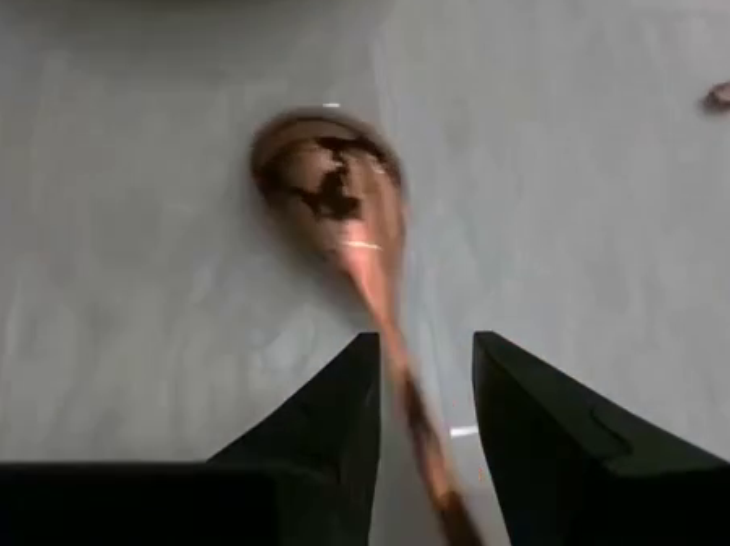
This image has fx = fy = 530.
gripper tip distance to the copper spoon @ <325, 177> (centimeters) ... 6.3
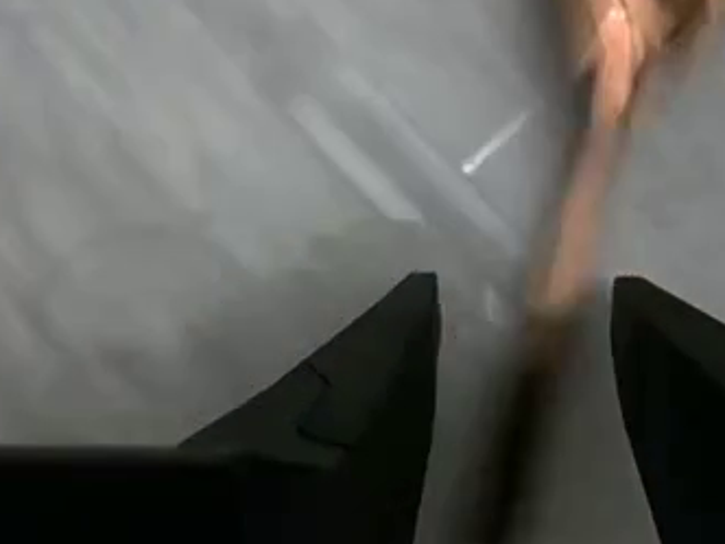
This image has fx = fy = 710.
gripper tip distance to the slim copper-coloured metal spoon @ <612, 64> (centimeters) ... 3.9
